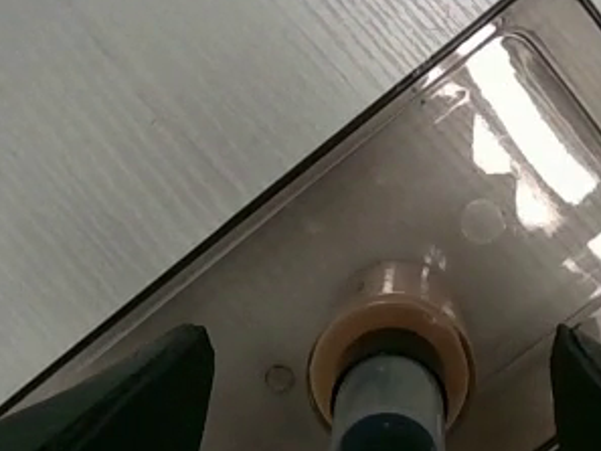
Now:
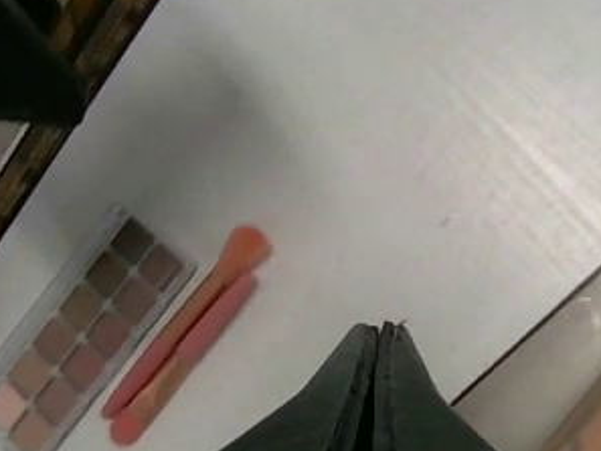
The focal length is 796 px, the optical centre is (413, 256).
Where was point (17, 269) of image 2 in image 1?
out of view
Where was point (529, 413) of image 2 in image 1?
hidden
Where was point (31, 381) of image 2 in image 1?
out of view
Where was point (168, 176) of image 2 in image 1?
out of view
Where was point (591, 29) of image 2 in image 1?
out of view
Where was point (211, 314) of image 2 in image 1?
out of view
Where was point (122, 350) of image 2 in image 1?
out of view
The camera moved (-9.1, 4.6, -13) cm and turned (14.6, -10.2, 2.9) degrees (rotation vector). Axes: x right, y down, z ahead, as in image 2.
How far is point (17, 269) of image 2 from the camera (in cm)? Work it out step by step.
Match in image 1: out of view, so can't triangulate
Estimated depth ≈ 40.3 cm
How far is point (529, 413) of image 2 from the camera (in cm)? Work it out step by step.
Match in image 1: hidden, so can't triangulate
Estimated depth ≈ 34.7 cm
